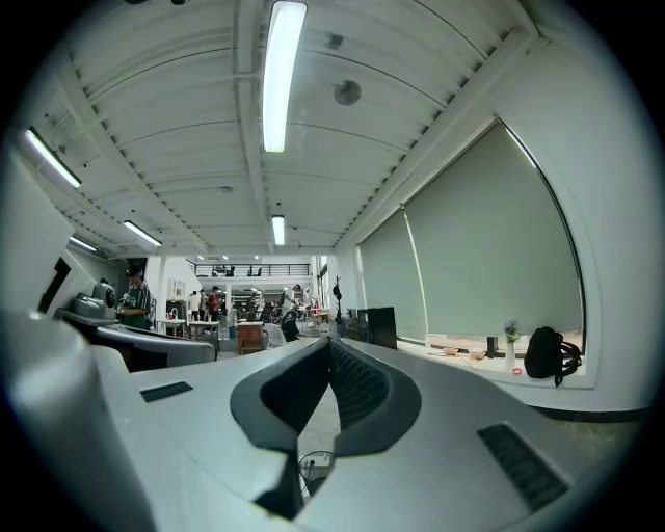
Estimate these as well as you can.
Seen from the camera, the spot at pixel (456,201) lies at a depth of 1.43 m.
Measured in 3D, the distance from the spot at pixel (436,295) to the spot at pixel (202,188) is 3.58 m.
The spot at pixel (367,333) sits 1.93 m from the camera.
Along the camera's viewing axis, the spot at pixel (337,229) is 3.70 m out.
In this image, the depth of the spot at pixel (277,175) is roughly 1.92 m.
Looking through the camera, the spot at pixel (206,166) is about 1.48 m away.
The estimated depth of the spot at pixel (436,295) from the camera is 1.74 m.
From the lens, the spot at pixel (202,188) is about 1.80 m away.
